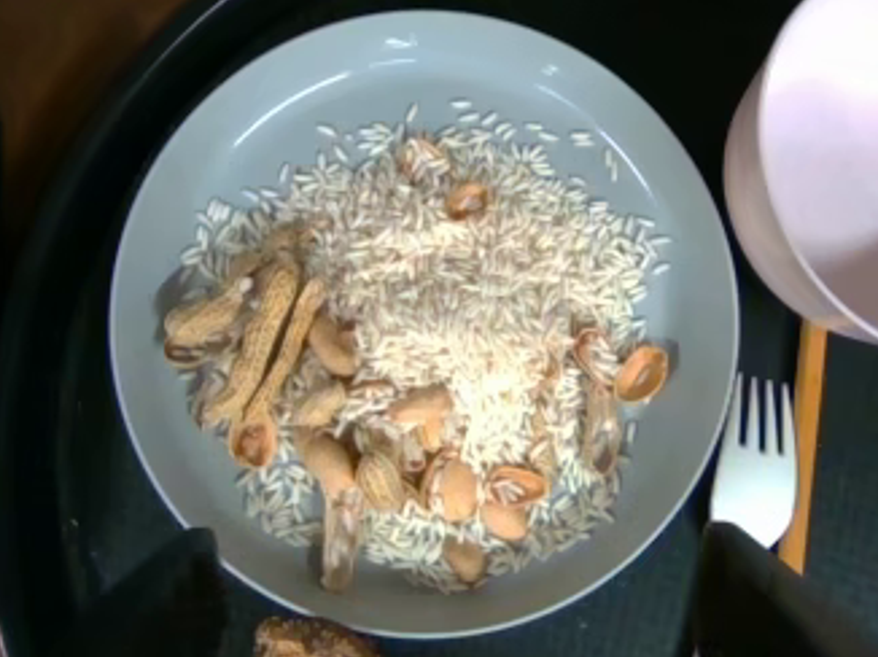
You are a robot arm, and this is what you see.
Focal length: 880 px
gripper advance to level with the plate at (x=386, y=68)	210 millimeters
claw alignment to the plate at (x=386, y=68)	left 26 millimeters, up 4 millimeters
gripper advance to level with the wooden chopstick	167 millimeters
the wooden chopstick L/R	right
